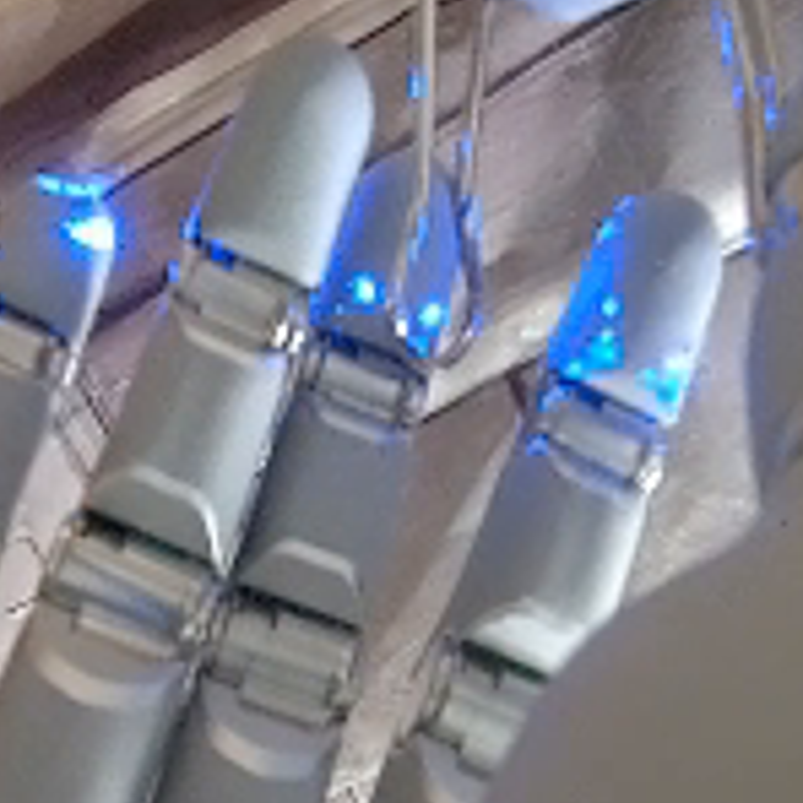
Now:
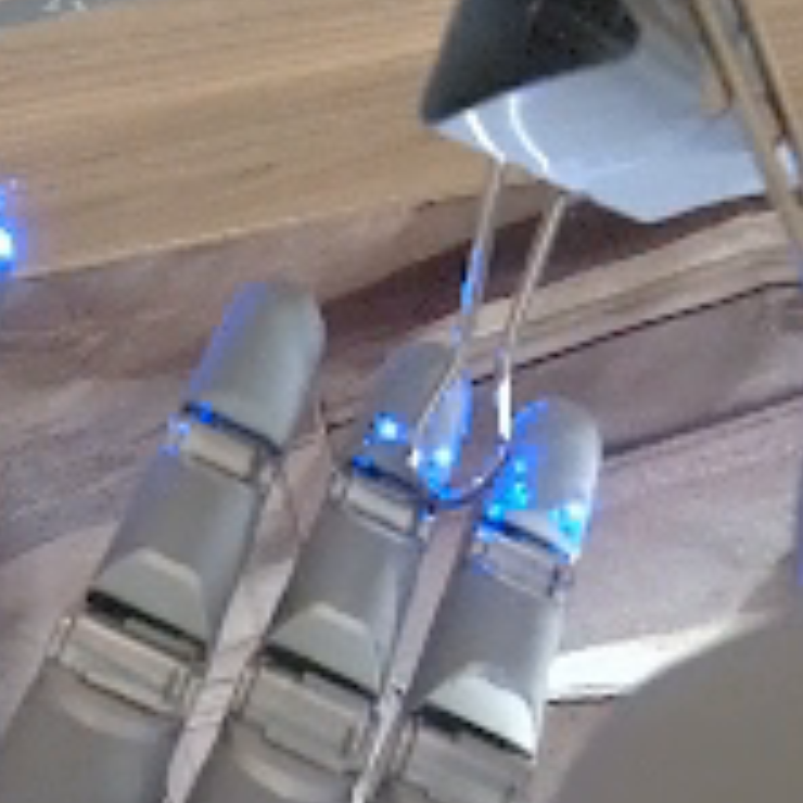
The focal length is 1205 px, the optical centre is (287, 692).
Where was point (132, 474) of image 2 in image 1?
out of view
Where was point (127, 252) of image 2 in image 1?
out of view
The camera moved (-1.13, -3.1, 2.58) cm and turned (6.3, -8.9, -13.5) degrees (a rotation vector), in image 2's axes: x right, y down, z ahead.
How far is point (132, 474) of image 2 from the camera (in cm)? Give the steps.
Match in image 1: out of view, so can't triangulate
Depth ≈ 58.0 cm
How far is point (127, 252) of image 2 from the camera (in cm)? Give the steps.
Match in image 1: out of view, so can't triangulate
Depth ≈ 59.2 cm
